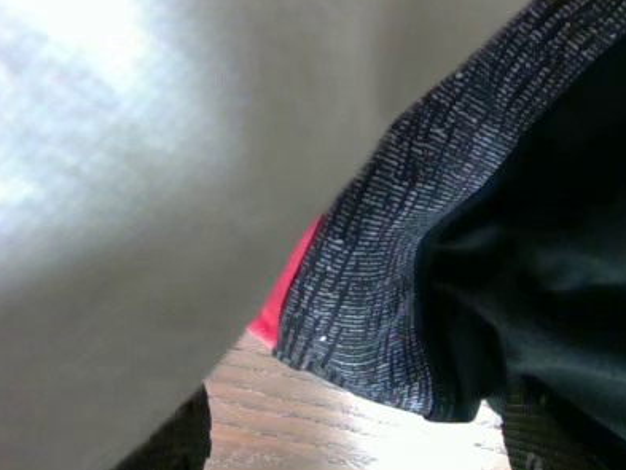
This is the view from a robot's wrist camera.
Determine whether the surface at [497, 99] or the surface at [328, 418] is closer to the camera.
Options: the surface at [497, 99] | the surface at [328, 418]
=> the surface at [497, 99]
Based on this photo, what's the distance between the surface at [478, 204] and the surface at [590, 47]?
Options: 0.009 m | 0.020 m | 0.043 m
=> 0.043 m
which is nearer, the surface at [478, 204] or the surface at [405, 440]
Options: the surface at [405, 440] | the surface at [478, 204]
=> the surface at [478, 204]
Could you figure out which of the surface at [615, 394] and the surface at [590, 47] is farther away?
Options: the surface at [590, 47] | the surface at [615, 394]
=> the surface at [615, 394]
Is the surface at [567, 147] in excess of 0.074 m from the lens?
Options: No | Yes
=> Yes
